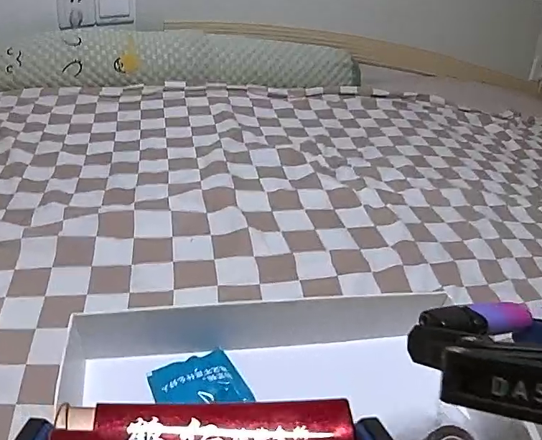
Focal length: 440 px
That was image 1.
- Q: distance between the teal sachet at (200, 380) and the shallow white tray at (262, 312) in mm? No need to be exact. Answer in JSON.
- {"result_mm": 70}
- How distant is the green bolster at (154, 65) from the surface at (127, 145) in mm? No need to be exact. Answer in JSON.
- {"result_mm": 302}
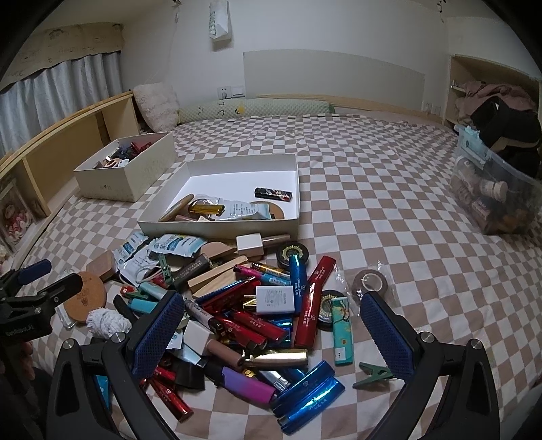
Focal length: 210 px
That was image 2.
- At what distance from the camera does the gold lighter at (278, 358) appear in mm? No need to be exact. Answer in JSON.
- {"result_mm": 196}
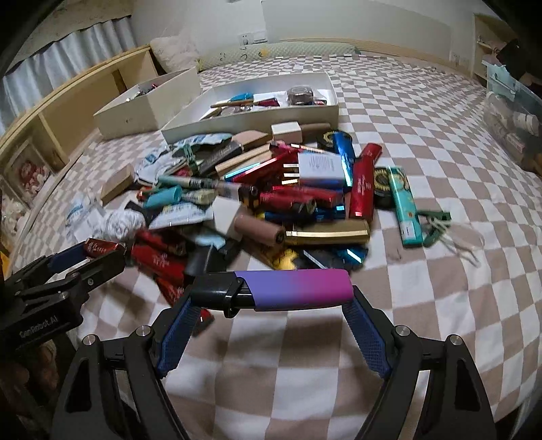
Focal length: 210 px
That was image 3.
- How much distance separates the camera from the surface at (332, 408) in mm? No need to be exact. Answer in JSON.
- {"result_mm": 93}
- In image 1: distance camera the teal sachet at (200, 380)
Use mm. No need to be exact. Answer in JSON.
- {"result_mm": 293}
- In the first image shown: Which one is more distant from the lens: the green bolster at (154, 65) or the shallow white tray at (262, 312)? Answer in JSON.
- {"result": "green bolster"}
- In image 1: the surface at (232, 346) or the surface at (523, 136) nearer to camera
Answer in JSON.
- {"result": "surface at (232, 346)"}
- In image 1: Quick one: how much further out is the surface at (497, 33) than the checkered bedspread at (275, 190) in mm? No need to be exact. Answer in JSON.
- {"result_mm": 570}
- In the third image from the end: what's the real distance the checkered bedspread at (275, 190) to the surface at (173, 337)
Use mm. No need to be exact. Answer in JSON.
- {"result_mm": 268}
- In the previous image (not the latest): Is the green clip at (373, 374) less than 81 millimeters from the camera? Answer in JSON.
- {"result": false}
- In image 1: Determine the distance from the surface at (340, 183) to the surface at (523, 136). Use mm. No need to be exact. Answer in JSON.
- {"result_mm": 654}
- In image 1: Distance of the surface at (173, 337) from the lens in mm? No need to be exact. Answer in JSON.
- {"result_mm": 319}
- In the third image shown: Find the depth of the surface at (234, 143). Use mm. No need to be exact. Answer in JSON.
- {"result_mm": 260}
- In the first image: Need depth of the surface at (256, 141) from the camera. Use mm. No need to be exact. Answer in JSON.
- {"result_mm": 662}
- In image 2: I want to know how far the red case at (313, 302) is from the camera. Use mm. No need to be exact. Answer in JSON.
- {"result_mm": 239}
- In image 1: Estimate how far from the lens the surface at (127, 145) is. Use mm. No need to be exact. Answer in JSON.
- {"result_mm": 621}
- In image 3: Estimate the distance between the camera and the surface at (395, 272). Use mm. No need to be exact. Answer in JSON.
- {"result_mm": 146}
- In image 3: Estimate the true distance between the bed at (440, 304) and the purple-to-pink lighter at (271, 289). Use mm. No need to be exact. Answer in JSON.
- {"result_mm": 136}
